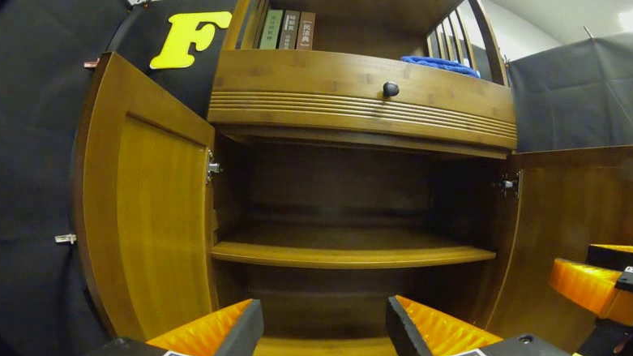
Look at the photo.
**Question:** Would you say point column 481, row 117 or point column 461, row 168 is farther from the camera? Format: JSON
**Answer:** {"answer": "point column 461, row 168"}

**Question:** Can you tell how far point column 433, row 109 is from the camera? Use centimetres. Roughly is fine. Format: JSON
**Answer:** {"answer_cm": 38}

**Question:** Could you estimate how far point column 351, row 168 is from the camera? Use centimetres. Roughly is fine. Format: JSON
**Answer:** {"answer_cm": 74}

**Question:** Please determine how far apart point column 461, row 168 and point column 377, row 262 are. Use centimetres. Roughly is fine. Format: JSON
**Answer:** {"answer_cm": 37}

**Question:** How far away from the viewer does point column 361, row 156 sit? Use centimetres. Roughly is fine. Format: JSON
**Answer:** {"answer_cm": 74}

